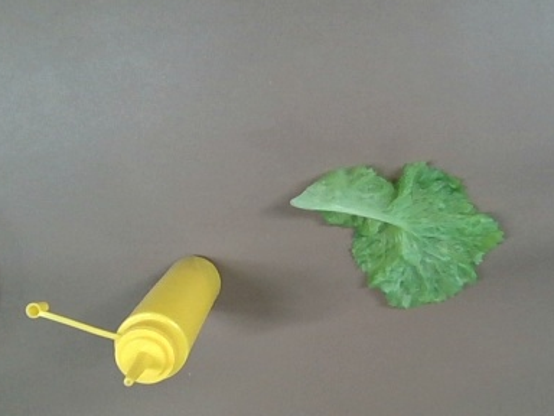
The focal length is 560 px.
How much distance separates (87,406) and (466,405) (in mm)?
354

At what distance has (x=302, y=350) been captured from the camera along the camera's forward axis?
1.633 ft

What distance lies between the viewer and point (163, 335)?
0.351 meters

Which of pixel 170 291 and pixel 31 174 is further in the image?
pixel 31 174

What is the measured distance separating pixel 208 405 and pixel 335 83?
0.311 metres

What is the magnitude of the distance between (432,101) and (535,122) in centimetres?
8.6

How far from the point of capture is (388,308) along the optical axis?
48.4 centimetres

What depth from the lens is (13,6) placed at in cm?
46.3

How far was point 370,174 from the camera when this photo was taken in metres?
0.446

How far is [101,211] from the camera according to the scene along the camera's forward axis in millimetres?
489

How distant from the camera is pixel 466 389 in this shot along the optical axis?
1.612 feet

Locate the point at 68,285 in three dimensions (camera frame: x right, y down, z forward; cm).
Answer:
(-18.5, 6.9, 50.5)

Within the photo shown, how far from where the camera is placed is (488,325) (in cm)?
47.9

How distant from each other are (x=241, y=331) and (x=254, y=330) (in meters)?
0.012

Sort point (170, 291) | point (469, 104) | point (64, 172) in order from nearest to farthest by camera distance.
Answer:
point (170, 291) < point (469, 104) < point (64, 172)

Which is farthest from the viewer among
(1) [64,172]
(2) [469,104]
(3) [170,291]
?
(1) [64,172]

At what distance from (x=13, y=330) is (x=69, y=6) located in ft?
0.946

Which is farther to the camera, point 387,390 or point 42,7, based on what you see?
point 387,390

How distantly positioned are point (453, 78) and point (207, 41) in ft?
0.654

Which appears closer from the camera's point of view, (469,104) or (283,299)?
(469,104)

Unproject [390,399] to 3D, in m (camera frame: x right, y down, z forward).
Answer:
(0.104, 0.176, 0.500)

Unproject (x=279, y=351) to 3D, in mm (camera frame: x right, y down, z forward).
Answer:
(2, 130, 500)

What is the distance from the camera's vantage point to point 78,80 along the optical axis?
47.0 cm
